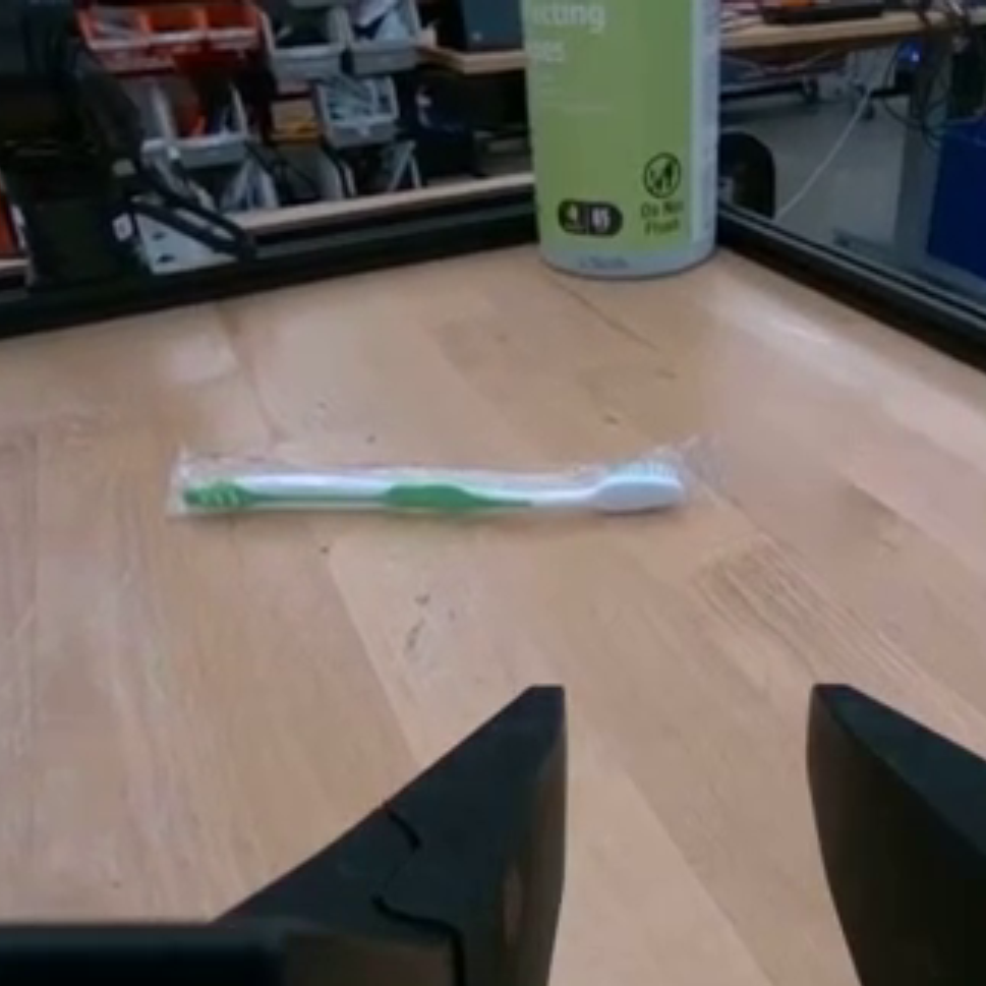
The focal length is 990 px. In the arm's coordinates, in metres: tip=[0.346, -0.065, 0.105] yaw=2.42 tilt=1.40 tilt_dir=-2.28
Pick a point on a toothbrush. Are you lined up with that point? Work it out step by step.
Toothbrush: at (636, 486)
Where the gripper would land if it went straight down: below the image
Offset right in the image ≈ -0.002 m
Offset up in the image ≈ 0.238 m
Image right, in the arm's axes = (cos(yaw), sin(yaw)) = (cos(2.42), sin(2.42)) = (-0.751, 0.661)
Image up, in the arm's axes = (-sin(yaw), cos(yaw)) = (-0.661, -0.751)
Move = offset right × image right + offset up × image up = -0.002 × (-0.751, 0.661) + 0.238 × (-0.661, -0.751) = (-0.156, -0.180) m
Target = tip + move = (0.346, -0.065) + (-0.156, -0.180) = (0.190, -0.245) m
Length of the move = √((-0.156)² + (-0.180)²) = 0.238 m
Lined up (within 0.02 m)? 0.238 ≥ 0.02, so no
